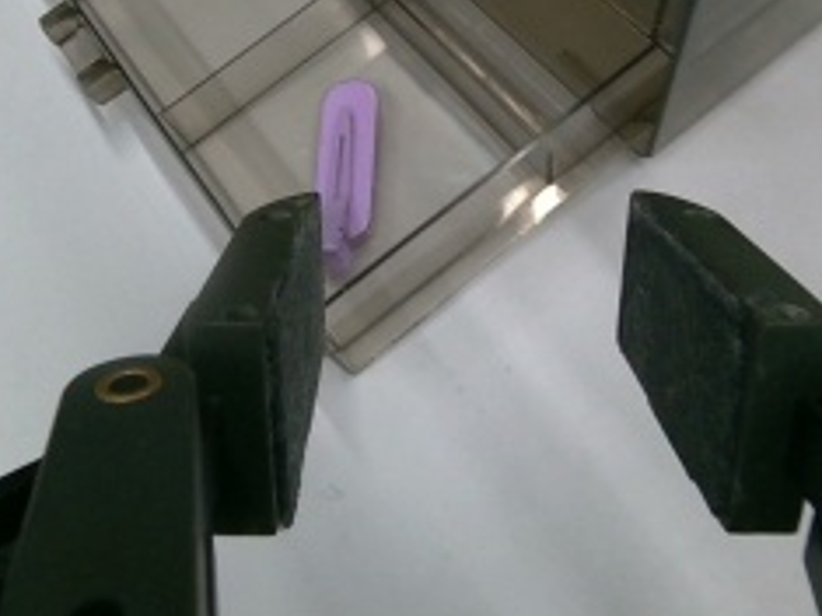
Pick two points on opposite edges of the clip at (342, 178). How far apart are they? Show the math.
Real span: about 1.5 cm
Endpoints: (316, 178), (376, 178)
Span in pixels = 376 - 316 = 60 px
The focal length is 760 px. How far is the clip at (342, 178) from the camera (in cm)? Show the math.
Depth = focal length * real span / span in pixels = 760 * 1.5 / 60 = 19.0 cm
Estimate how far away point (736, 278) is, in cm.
7.6
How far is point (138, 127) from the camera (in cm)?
21.1
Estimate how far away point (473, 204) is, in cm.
16.0
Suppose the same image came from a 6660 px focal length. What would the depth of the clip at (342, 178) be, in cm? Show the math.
Depth = focal length * real span / span in pixels = 6660 * 1.5 / 60 = 166.5 cm
